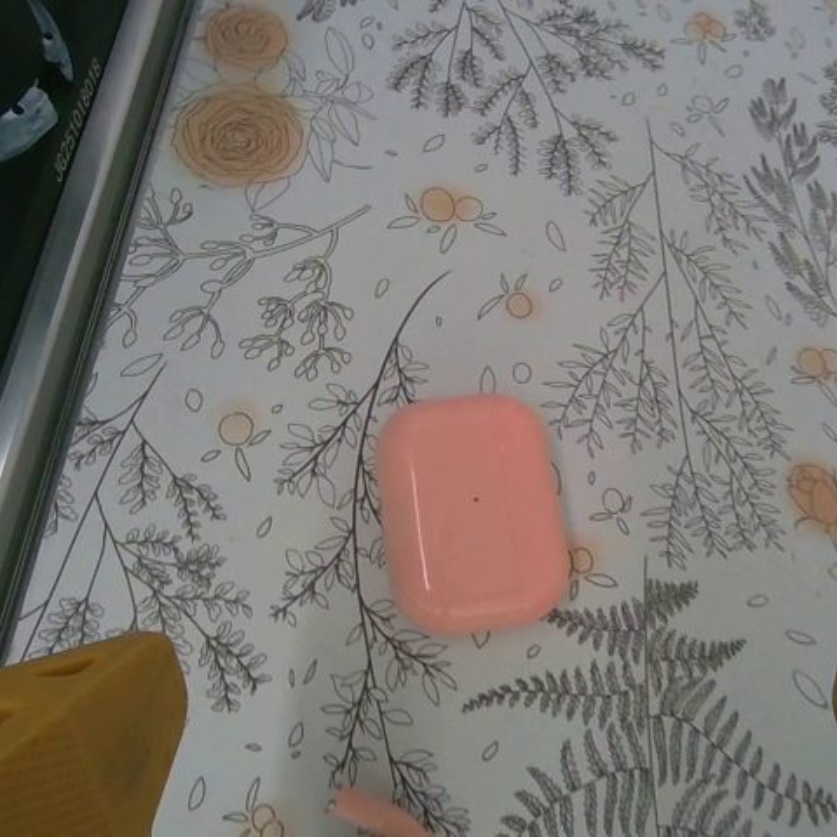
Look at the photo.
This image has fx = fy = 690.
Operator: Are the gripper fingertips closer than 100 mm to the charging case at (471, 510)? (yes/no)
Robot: Yes.
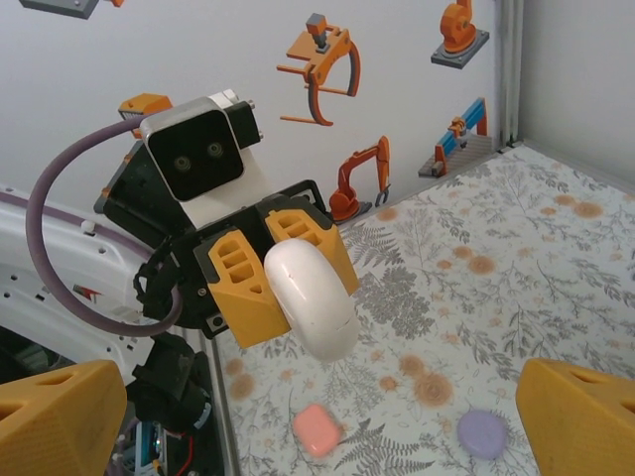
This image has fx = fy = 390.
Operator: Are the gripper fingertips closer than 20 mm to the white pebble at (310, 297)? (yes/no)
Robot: No.
